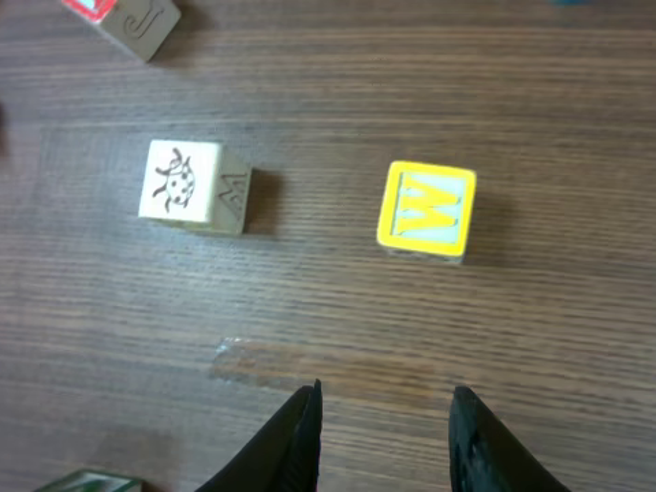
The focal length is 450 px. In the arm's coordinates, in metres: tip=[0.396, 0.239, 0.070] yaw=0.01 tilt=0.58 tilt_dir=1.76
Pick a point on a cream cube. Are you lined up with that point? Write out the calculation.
Cream cube: pixel (196, 179)
Spot straight below the gripper: (409, 363)
Offset right in the image: about -0.077 m
Offset up in the image: about 0.068 m
Image right, in the arm's axes = (cos(yaw), sin(yaw)) = (cos(0.01), sin(0.01)) = (1.000, 0.010)
Image up, in the arm's axes = (-sin(yaw), cos(yaw)) = (-0.010, 1.000)
Move = offset right * image right + offset up * image up = -0.077 * (1.000, 0.010) + 0.068 * (-0.010, 1.000) = (-0.078, 0.067) m
Target = tip + move = (0.396, 0.239) + (-0.078, 0.067) = (0.318, 0.306) m
Length of the move = sqrt((-0.078)^2 + 0.067^2) = 0.103 m
Lined up (within 0.02 m)? 0.103 >= 0.02, so no
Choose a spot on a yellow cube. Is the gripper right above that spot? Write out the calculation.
Yellow cube: pixel (424, 224)
Spot straight below the gripper: (409, 363)
Offset right in the image: about 0.006 m
Offset up in the image: about 0.049 m
Image right, in the arm's axes = (cos(yaw), sin(yaw)) = (cos(0.01), sin(0.01)) = (1.000, 0.010)
Image up, in the arm's axes = (-sin(yaw), cos(yaw)) = (-0.010, 1.000)
Move = offset right * image right + offset up * image up = 0.006 * (1.000, 0.010) + 0.049 * (-0.010, 1.000) = (0.006, 0.049) m
Target = tip + move = (0.396, 0.239) + (0.006, 0.049) = (0.402, 0.288) m
Length of the move = sqrt(0.006^2 + 0.049^2) = 0.049 m
Lined up (within 0.02 m)? 0.049 >= 0.02, so no
